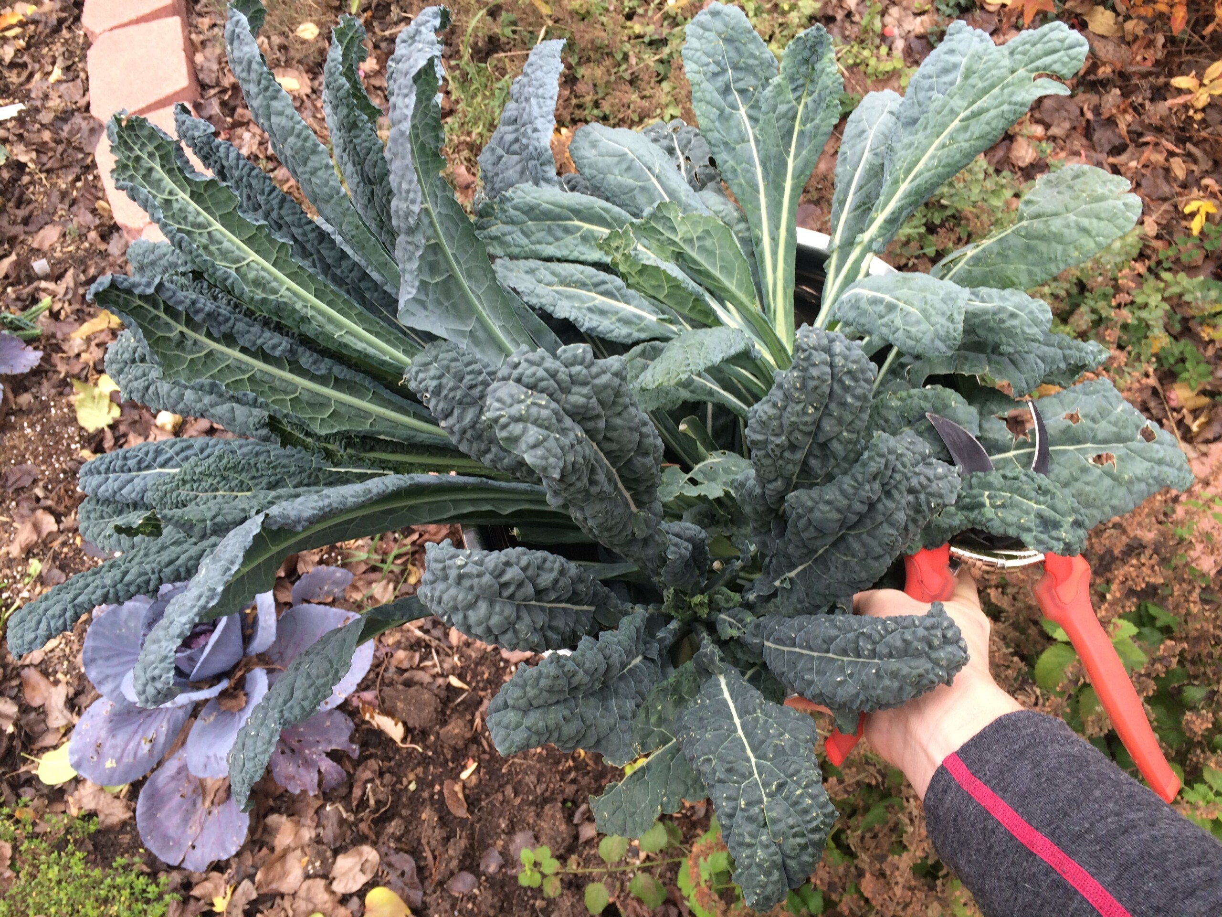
Operator: How big is the red shear handle near (1103, 666) along its longest side? Report lengths in inches. Say it as you would aloud.
Robot: Five inches
Operator: Whats the length of the pruning shears near (1050, 599)
Report lengths in inches. Say it as you would aloud.
Robot: Eight inches
Operator: Distance of the pruning shears near (1050, 599) from the lens? Report lengths in inches. Say it as you would aloud.
Robot: Twenty inches
Operator: Could you estimate how far the red shear handle near (1103, 666) is from the camera? Report lengths in inches. Say it as you would aloud.
Robot: Twenty inches
